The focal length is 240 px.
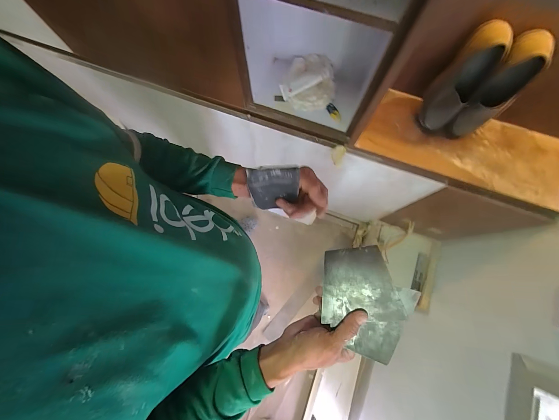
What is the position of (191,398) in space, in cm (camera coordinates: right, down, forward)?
(-12.0, 25.5, 31.9)

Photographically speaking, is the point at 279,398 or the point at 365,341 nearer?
the point at 365,341

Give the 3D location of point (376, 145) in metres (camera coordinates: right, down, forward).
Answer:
(0.317, -0.211, 0.775)

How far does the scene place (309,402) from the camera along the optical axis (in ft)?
3.98

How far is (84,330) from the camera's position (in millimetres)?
175

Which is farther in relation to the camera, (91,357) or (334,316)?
(334,316)

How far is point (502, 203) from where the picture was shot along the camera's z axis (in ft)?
2.40

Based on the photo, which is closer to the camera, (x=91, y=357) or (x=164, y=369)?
(x=91, y=357)

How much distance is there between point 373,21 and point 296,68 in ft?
1.28

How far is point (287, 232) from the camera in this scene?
1.46 m

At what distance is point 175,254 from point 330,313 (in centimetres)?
22.0

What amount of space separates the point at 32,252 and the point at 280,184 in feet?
0.83

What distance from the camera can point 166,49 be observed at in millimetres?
667

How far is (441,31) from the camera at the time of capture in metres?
0.62

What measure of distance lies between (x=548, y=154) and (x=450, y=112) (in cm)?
38.0

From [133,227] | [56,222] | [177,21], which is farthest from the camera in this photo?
[177,21]

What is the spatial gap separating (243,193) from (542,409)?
96.3cm

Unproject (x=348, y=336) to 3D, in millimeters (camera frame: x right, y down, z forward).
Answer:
(87, 159, 298)

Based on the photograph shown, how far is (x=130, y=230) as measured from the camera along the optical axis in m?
0.21

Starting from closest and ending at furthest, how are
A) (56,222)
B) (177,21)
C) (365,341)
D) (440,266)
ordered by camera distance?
(56,222) → (365,341) → (177,21) → (440,266)

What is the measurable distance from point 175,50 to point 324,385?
6.393ft

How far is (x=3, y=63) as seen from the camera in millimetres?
178

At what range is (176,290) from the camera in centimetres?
27.1
